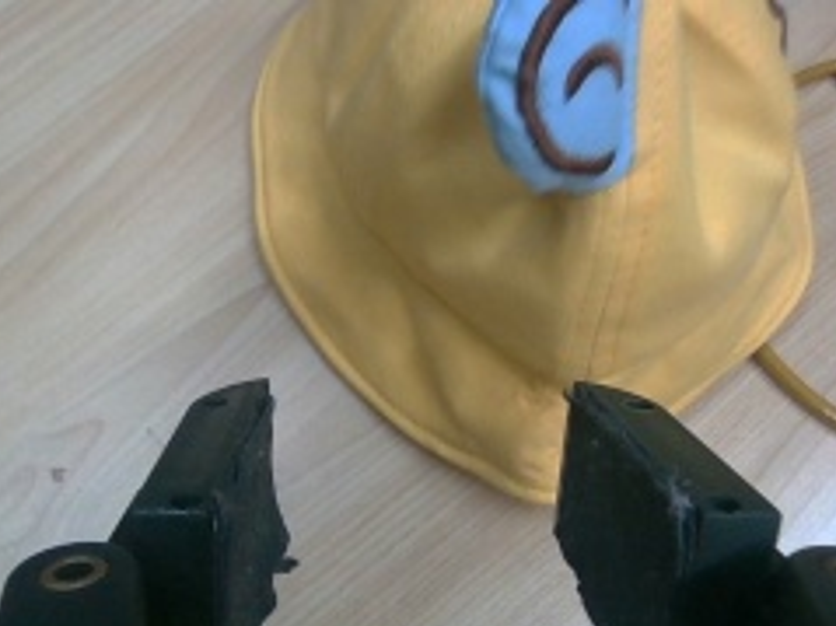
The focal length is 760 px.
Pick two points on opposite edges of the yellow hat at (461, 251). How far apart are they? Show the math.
True size ≈ 17.7 cm
Opposite edges: (264, 251), (809, 251)
Size in the image = 809 − 264 = 545 px
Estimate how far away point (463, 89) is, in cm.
17.7
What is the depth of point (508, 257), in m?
0.181
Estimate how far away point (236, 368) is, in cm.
25.4
